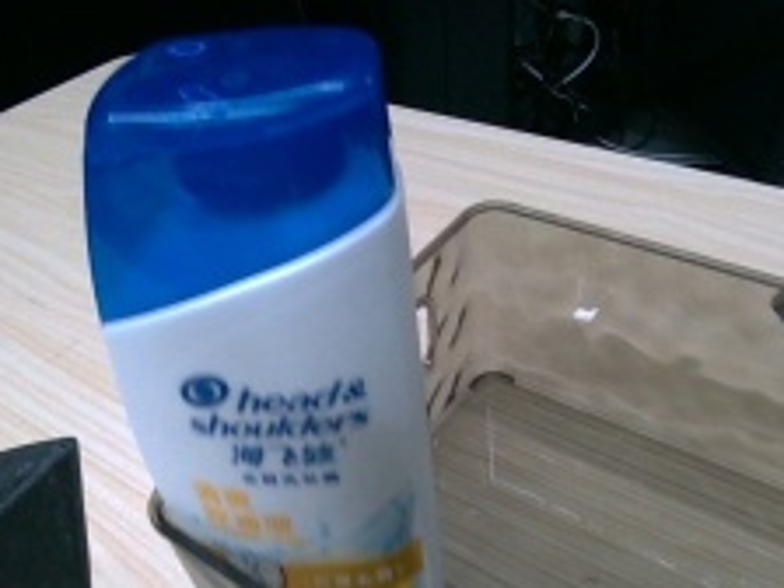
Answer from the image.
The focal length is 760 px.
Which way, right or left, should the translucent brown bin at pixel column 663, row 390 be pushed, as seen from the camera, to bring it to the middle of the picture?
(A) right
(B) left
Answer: (B)
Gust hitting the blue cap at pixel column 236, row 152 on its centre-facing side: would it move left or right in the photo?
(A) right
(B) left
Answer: (B)
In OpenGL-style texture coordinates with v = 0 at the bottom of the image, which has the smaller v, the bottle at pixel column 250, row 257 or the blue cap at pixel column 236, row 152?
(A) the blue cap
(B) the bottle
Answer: (B)
